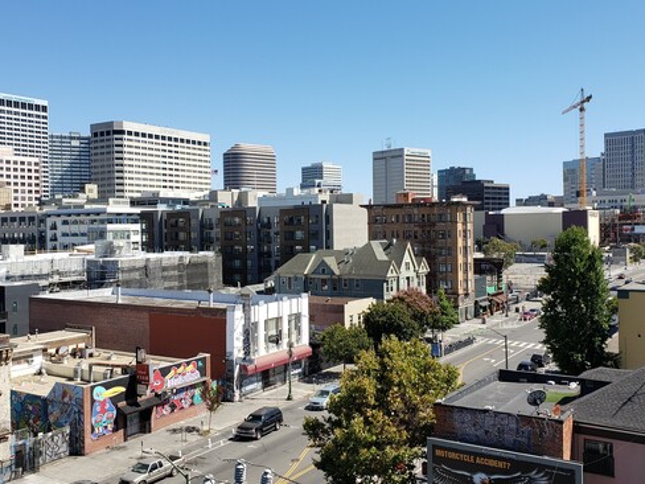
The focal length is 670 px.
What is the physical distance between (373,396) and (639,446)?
1041 cm

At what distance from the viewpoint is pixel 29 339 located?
189ft

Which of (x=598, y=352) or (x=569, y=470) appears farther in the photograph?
(x=598, y=352)

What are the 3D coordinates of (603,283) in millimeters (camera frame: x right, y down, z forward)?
(20757, 3083, 49091)

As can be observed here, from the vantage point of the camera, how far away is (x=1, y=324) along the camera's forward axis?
7161 cm

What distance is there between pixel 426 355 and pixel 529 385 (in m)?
5.07

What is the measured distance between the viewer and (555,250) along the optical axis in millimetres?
50073

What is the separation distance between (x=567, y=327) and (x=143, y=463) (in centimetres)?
3086

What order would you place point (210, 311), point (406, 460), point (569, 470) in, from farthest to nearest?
point (210, 311), point (406, 460), point (569, 470)

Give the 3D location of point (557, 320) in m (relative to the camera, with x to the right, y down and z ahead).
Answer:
(17.43, 5.85, 49.39)

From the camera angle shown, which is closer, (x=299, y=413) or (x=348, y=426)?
(x=348, y=426)

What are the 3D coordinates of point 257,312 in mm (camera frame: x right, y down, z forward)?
(-5574, 6037, 57051)

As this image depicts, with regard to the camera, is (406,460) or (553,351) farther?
(553,351)

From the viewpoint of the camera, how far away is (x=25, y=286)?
7289 centimetres

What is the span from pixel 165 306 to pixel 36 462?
2173 cm

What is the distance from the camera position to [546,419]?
24107 mm

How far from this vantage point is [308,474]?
125 ft

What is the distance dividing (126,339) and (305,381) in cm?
1686

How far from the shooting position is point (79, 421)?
43.0m

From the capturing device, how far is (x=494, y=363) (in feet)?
227

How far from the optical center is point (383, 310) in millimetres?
67794

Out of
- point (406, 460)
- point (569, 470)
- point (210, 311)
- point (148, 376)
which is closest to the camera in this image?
point (569, 470)

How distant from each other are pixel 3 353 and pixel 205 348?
63.4ft
